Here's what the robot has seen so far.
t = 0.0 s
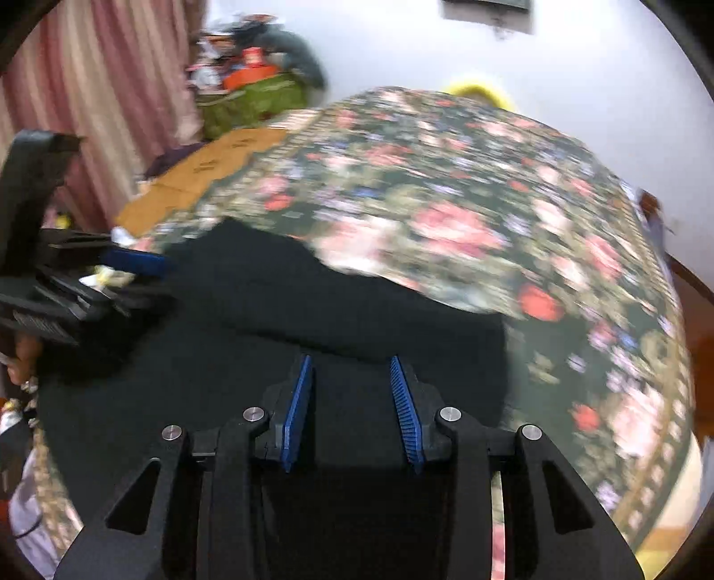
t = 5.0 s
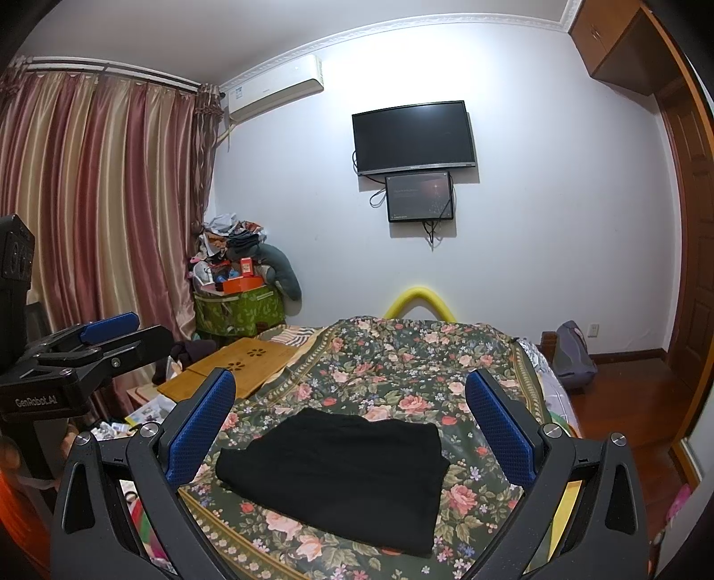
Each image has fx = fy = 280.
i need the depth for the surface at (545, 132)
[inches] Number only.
45.4

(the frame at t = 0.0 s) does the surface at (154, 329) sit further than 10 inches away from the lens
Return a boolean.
false

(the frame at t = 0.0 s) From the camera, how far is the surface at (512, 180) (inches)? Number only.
9.0

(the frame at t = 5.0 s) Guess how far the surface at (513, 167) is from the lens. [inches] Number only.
51.6

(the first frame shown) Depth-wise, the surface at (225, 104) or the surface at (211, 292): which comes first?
surface at (211, 292)

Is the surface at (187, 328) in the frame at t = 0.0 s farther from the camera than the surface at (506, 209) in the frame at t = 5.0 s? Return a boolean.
false

